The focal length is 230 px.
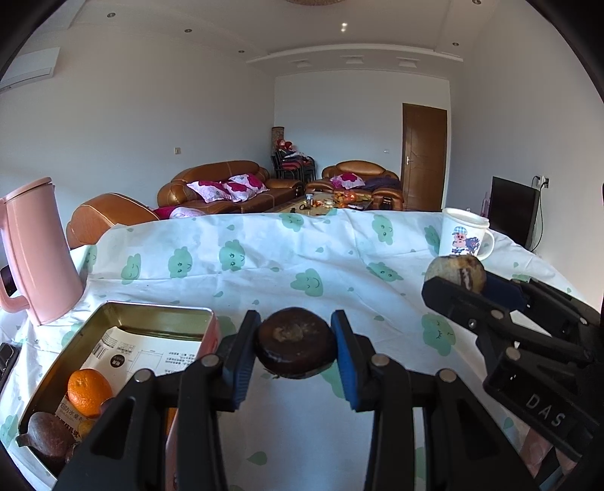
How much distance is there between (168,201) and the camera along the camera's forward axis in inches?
87.81

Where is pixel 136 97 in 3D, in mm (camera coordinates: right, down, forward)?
(-1770, -1788, 1627)

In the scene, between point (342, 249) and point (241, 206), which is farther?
point (241, 206)

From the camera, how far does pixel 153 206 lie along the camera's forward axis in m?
2.29

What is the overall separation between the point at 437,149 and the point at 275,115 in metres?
3.36

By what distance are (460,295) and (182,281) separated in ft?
1.13

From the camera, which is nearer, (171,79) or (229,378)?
(229,378)

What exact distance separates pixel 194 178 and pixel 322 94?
3.13 m

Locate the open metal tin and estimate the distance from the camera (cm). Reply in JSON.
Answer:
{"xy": [113, 314], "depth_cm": 20.1}

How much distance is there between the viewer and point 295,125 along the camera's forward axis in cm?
419.7

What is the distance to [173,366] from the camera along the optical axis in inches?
7.15

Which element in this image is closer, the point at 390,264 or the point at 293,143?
the point at 390,264

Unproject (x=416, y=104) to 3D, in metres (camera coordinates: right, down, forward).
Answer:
(2.270, -2.900, 3.180)

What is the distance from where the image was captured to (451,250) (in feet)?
1.14

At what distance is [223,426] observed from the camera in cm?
13.5

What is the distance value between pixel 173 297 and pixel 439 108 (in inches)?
193.41

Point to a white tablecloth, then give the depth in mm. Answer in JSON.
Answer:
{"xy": [264, 264], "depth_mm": 369}

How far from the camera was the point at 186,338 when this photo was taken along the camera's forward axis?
0.708ft

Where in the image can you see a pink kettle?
[38,249]

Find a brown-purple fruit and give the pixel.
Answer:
(47, 438)

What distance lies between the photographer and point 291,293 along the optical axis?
0.995ft
